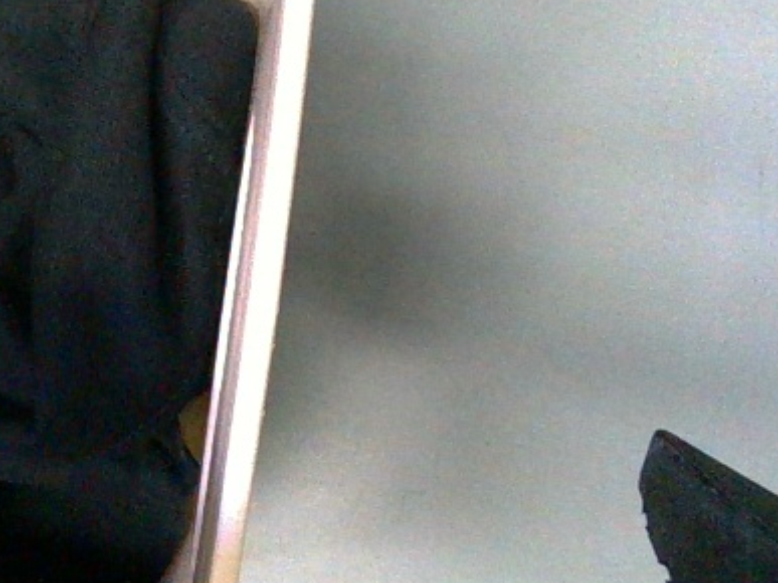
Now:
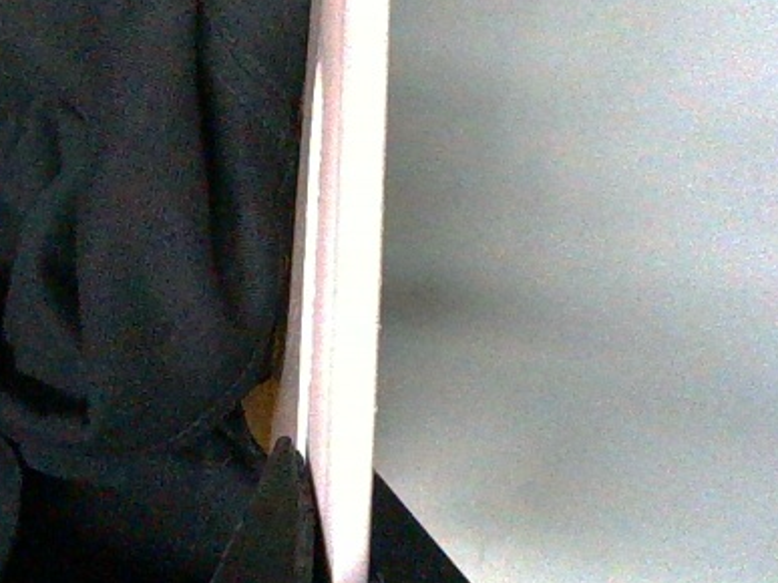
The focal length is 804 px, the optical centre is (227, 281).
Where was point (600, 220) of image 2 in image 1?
[517, 207]
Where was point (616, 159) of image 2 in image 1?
[535, 146]
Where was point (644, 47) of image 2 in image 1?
[565, 33]
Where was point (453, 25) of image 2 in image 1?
[375, 2]
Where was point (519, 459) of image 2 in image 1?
[433, 449]
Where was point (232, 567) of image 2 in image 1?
on the gripper
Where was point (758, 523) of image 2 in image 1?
hidden
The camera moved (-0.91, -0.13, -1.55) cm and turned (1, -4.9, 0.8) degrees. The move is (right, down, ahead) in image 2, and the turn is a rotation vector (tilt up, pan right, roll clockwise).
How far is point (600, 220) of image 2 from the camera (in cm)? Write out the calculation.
Same point in image 1: (517, 207)
Lens distortion: small
Corrected for the turn = (517, 207) rotated by (-1, 4.9, -0.8) degrees = (596, 214)
Disparity in y = 214 − 220 = -6 px, too small to triangulate
Estimated depth ≈ 34.0 cm
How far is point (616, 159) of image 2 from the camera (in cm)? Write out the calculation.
Same point in image 1: (535, 146)
Lens distortion: small
Corrected for the turn = (535, 146) rotated by (-1, 4.9, -0.8) degrees = (614, 151)
Disparity in y = 151 − 159 = -8 px, too small to triangulate
Estimated depth ≈ 34.2 cm
